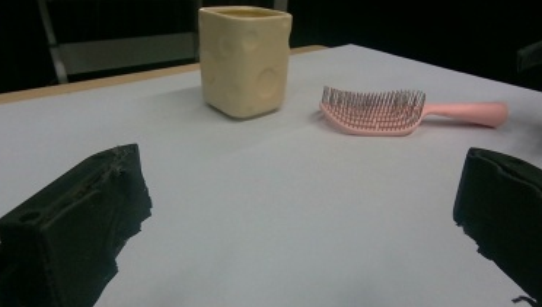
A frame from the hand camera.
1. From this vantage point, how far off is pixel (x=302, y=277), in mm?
188 millimetres
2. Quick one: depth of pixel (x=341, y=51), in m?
0.678 metres
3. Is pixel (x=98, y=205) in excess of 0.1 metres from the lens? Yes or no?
no
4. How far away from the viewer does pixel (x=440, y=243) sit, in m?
0.218 metres
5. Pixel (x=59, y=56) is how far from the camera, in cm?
145.9 centimetres
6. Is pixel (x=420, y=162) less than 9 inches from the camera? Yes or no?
no
